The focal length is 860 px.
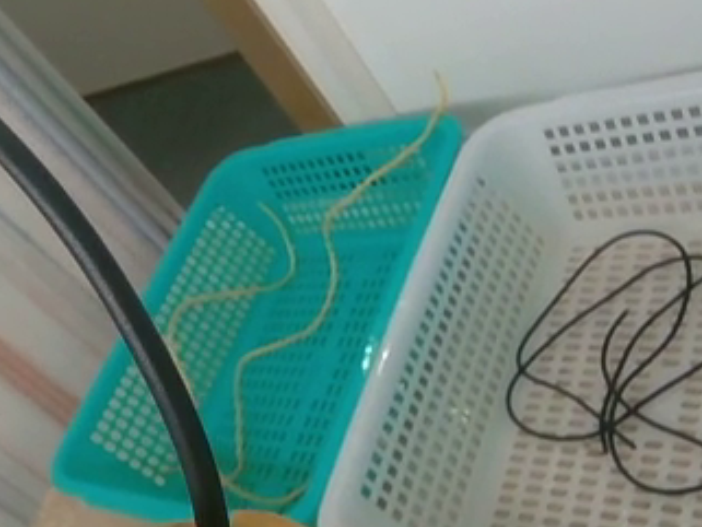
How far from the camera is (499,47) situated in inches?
29.31

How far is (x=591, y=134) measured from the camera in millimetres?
611

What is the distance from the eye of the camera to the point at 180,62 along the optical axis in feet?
10.545

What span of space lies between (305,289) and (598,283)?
0.868ft

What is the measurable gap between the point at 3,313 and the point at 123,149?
0.227 metres

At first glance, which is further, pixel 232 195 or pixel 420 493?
pixel 232 195

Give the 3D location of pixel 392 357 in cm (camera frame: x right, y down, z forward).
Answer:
(2.4, 5.8, 54.2)

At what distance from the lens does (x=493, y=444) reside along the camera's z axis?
1.905 ft

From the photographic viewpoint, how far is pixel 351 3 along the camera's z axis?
0.762 metres

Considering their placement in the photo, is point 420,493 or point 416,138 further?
point 416,138

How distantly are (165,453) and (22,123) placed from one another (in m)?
0.388

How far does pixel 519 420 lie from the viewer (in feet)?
1.925

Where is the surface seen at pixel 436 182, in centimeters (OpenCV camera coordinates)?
(5.9, -5.8, 63.3)

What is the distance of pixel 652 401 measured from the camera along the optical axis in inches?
21.70

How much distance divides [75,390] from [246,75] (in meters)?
2.261

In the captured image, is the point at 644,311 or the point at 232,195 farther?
the point at 232,195

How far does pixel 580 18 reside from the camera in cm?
69.4
